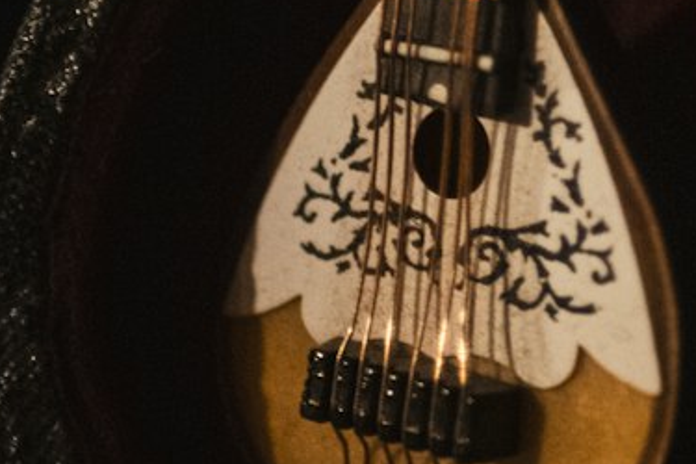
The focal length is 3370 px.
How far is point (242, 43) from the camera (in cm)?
21.7
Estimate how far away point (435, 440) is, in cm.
20.2
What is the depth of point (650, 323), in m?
0.20
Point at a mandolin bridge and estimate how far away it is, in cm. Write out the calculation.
Location: (411, 401)
Endpoints: (305, 375), (520, 429)
Apparent size = √((520 - 305)² + (429 - 375)²) = 222 px
True size ≈ 1.3 cm
Depth = focal length × true size / apparent size = 3370 × 1.3 / 222 = 19.7 cm
